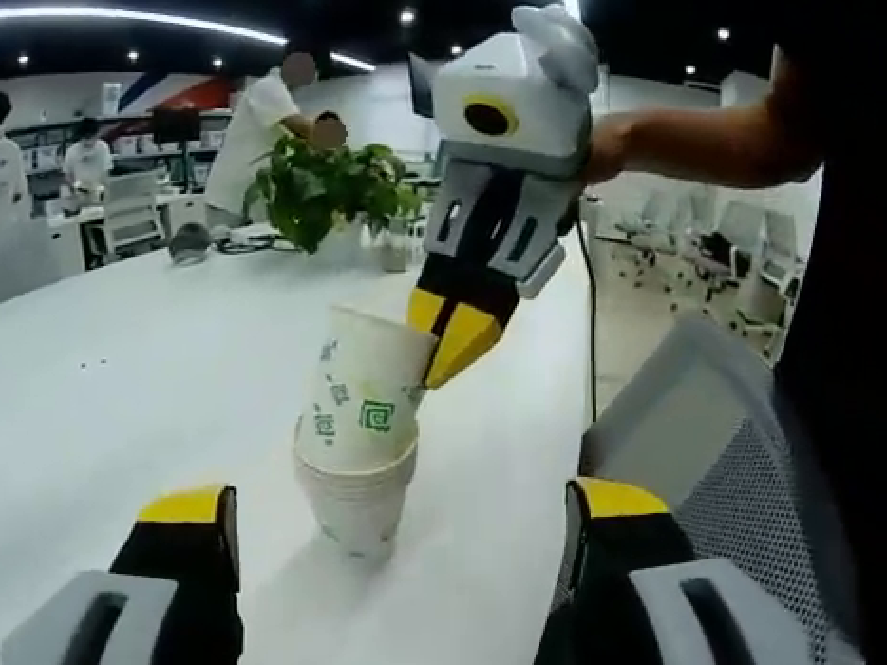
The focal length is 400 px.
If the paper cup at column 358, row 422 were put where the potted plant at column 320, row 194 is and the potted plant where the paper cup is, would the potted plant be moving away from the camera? no
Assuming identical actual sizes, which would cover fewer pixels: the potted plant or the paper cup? the potted plant
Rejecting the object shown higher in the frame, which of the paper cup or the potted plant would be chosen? the paper cup
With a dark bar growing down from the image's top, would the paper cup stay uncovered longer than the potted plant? yes
